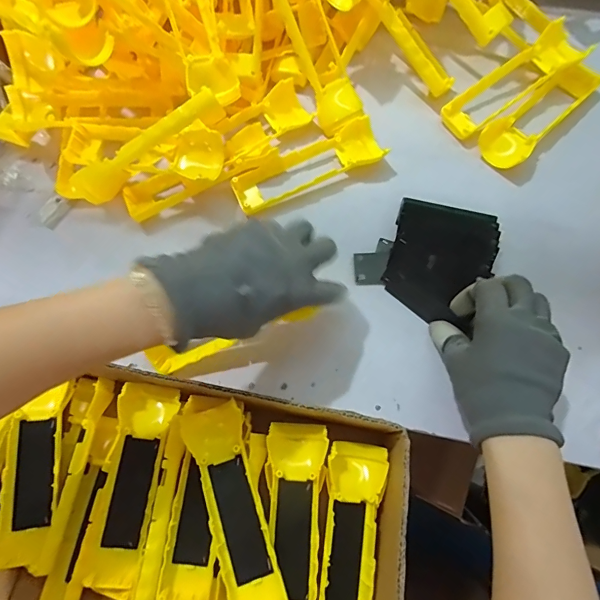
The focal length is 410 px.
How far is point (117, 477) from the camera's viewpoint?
36.3cm

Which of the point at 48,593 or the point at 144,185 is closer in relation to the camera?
the point at 48,593

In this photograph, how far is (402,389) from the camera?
36.9 centimetres

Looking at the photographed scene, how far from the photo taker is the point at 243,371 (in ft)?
1.243

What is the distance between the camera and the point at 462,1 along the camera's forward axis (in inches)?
16.78

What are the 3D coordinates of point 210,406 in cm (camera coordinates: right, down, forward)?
(-8.2, 9.7, 37.3)

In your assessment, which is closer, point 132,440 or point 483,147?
point 132,440

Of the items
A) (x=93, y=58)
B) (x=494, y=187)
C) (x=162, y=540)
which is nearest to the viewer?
(x=162, y=540)

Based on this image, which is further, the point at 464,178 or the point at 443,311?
the point at 464,178

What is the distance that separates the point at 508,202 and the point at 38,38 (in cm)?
49.0

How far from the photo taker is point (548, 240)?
0.413 metres

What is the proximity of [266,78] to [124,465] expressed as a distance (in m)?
0.431

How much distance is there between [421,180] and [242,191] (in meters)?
0.192

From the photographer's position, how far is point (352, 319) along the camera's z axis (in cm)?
39.2

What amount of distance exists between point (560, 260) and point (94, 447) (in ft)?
1.607

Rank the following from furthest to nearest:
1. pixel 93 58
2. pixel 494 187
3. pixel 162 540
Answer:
pixel 494 187
pixel 93 58
pixel 162 540

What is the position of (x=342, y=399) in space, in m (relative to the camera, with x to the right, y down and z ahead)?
(0.039, 0.091, 0.370)

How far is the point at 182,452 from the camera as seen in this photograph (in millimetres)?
354

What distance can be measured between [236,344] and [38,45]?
0.344 m

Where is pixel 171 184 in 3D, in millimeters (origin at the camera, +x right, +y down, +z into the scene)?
(-140, -125, 441)

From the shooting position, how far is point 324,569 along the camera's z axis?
0.324 m

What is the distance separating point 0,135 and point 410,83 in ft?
1.524

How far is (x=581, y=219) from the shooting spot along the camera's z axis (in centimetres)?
41.2
